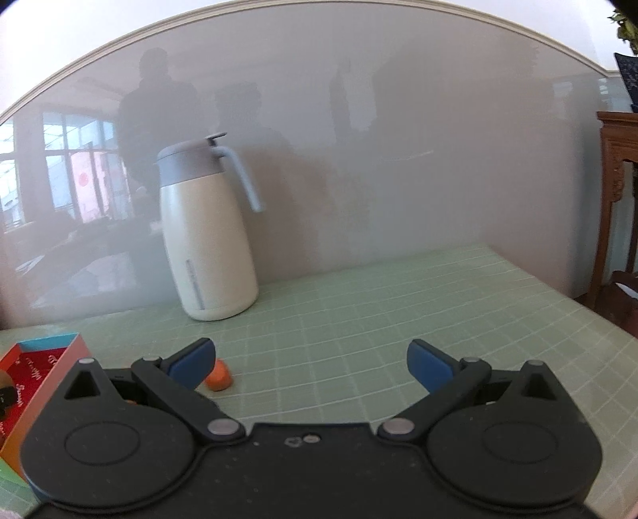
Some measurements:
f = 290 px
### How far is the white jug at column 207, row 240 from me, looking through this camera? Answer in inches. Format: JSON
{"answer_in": 14.9}

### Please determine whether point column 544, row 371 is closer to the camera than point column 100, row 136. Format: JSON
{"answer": true}

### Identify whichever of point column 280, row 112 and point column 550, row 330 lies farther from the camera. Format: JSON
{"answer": "point column 280, row 112"}

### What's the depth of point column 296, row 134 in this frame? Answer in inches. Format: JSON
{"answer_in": 18.0}

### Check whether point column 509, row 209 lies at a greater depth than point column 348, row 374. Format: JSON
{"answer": true}

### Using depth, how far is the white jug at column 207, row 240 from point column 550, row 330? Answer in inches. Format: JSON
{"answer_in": 17.6}

